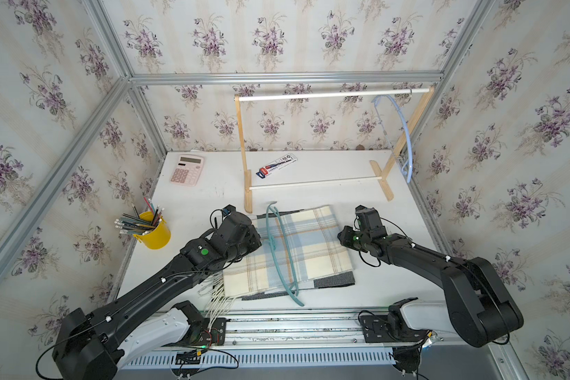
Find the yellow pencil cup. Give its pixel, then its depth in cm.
(158, 238), 86.8 cm
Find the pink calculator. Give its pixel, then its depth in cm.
(186, 170), 113.1 cm
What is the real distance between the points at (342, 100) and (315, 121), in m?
0.148
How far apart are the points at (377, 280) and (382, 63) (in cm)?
78.4
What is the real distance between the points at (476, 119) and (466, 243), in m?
0.437
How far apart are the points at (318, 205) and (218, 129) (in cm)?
57.0
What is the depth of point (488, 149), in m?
0.817
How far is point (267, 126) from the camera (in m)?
1.175
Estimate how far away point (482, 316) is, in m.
0.421
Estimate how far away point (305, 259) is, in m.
0.866
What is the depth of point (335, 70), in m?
0.980
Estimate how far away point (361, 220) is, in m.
0.744
